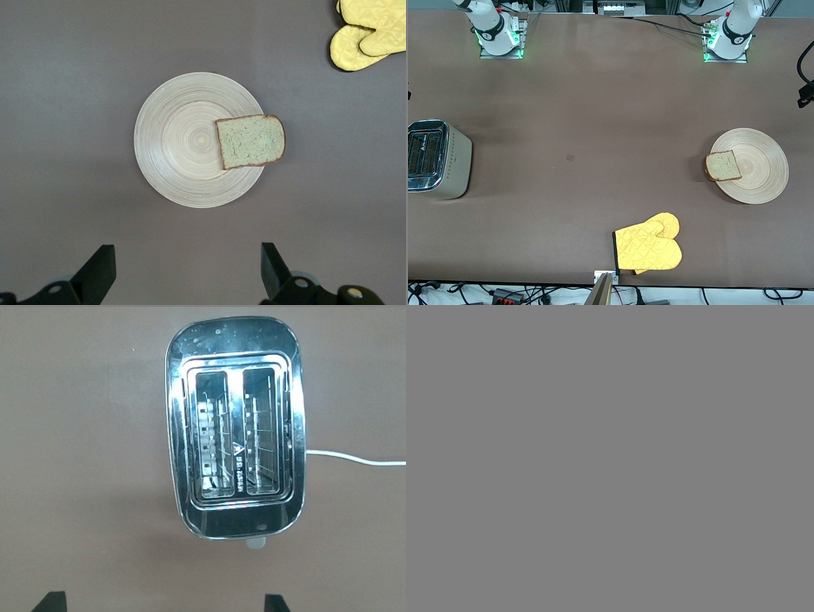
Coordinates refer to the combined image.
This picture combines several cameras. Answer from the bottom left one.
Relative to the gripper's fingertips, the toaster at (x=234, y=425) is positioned 6 cm to the right, 9 cm up and 22 cm forward.
